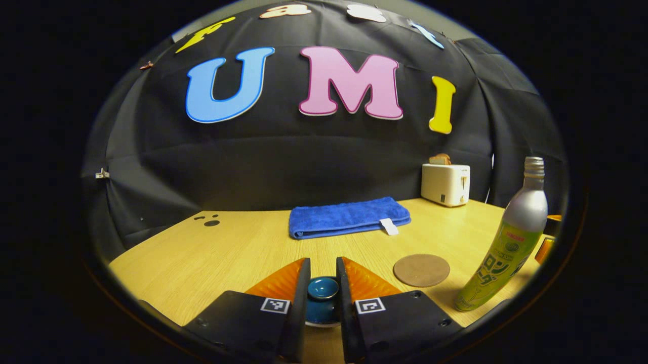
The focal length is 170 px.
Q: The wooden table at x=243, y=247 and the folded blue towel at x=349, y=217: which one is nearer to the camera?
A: The wooden table
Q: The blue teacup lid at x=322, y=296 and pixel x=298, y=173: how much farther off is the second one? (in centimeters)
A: 42.0 cm
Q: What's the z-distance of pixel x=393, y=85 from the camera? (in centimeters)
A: 41.9 cm
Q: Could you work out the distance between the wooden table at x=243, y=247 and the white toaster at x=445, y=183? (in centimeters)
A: 64.2 cm
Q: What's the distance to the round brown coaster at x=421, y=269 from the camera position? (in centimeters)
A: 18.1 cm
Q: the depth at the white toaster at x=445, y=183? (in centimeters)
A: 45.0 cm
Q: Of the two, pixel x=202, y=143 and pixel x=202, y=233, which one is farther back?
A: Pixel x=202, y=143
